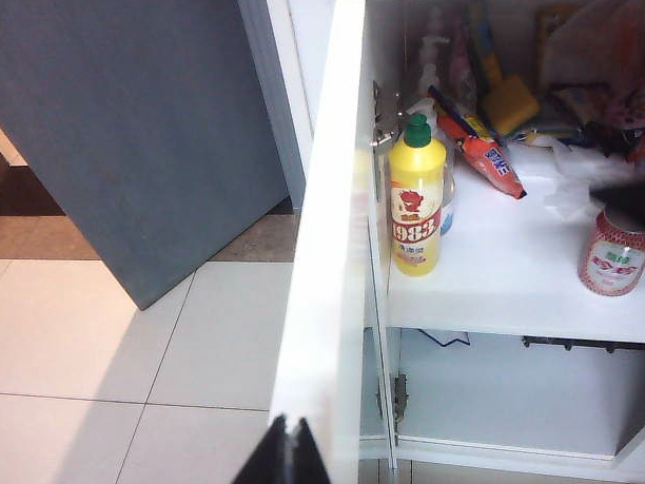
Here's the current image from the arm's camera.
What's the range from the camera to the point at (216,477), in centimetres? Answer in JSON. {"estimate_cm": 105.6}
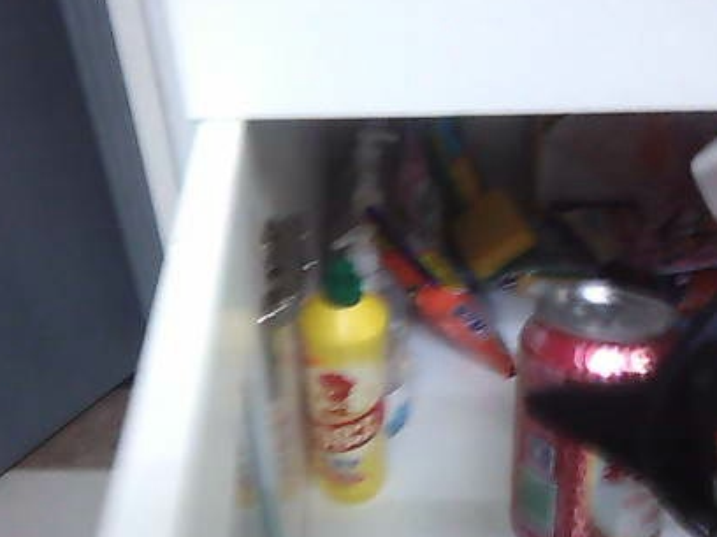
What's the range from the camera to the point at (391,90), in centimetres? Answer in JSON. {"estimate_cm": 35.7}
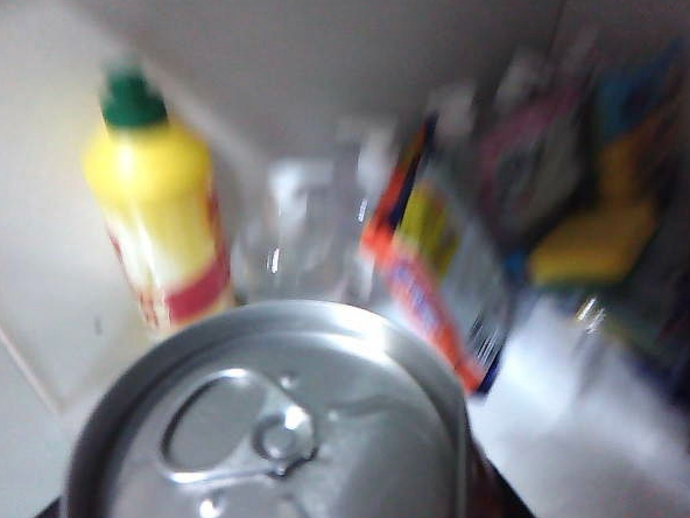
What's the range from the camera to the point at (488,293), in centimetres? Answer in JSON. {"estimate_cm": 40.8}
